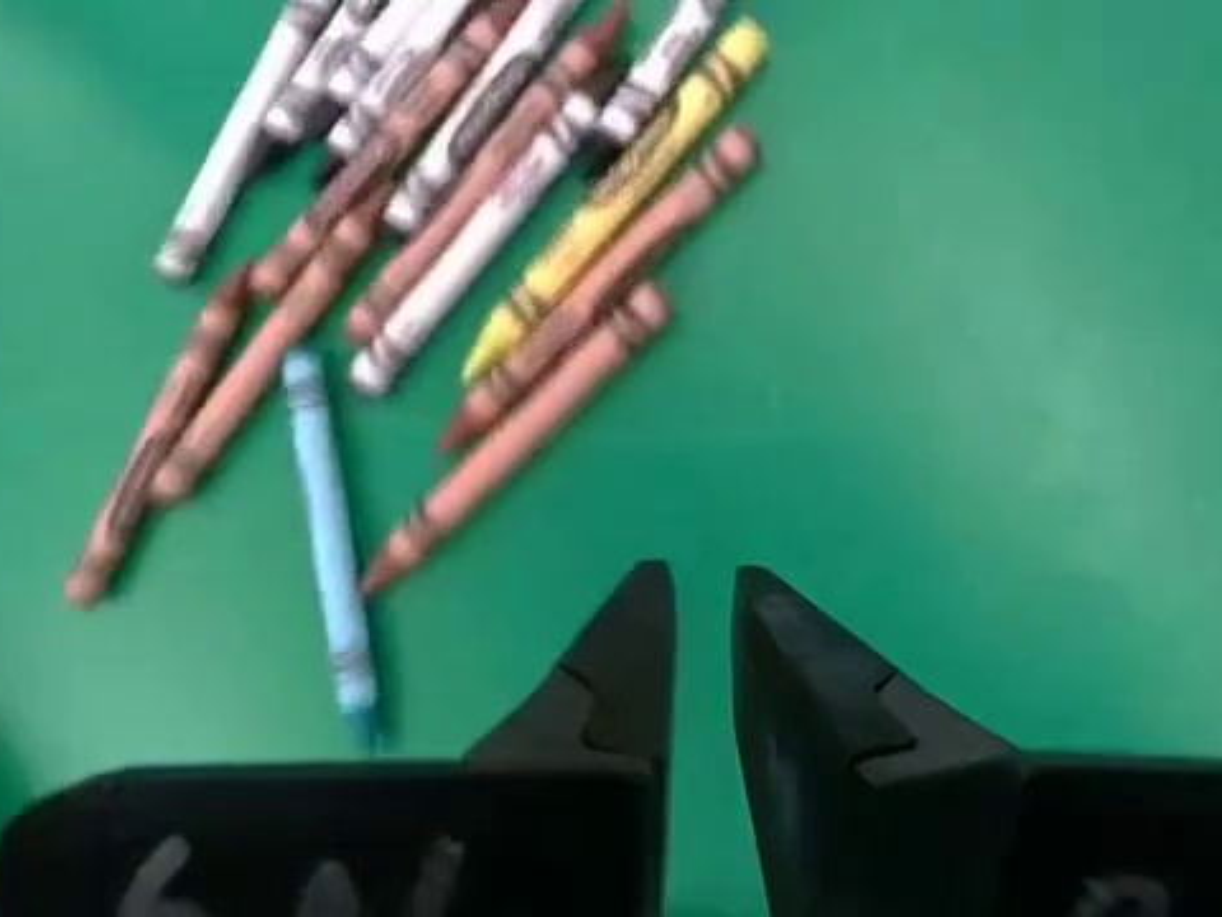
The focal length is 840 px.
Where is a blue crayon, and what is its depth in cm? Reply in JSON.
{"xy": [304, 378], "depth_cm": 18.5}
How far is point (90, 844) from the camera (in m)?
0.037
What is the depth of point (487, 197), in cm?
17.9
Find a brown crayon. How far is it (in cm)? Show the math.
Location: (640, 319)
Opposite edges: (363, 592), (662, 293)
Apparent size = √((662 - 363)² + (592 - 293)²) = 423 px
True size ≈ 9.1 cm
Depth = focal length · true size / apparent size = 840 · 9.1 / 423 = 18.1 cm
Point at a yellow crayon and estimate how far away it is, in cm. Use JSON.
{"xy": [711, 85], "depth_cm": 16.7}
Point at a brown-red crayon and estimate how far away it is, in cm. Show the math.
Location: (706, 182)
Opposite edges: (441, 447), (753, 135)
Apparent size = √((753 - 441)² + (447 - 135)²) = 441 px
True size ≈ 9.1 cm
Depth = focal length · true size / apparent size = 840 · 9.1 / 441 = 17.3 cm
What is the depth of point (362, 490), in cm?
18.7
